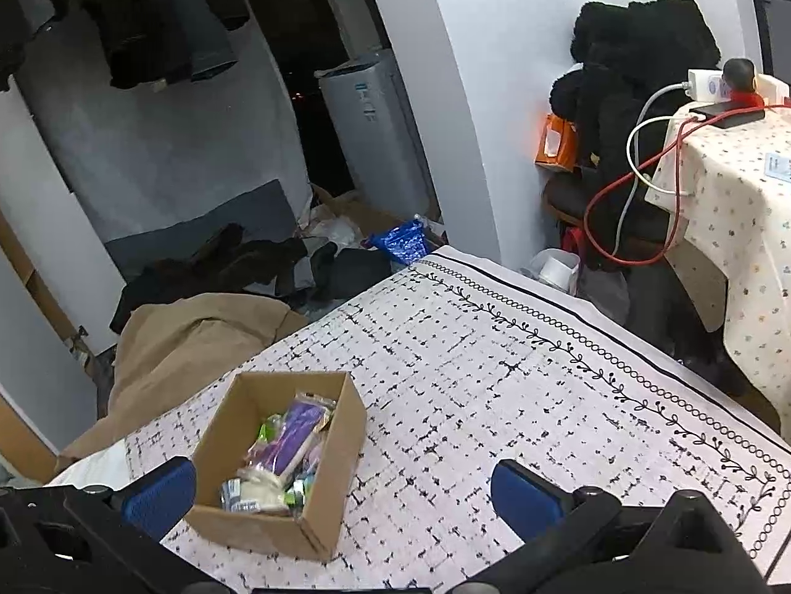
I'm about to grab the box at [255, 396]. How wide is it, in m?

0.175 m.

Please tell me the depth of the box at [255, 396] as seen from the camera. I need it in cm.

57.8 cm.

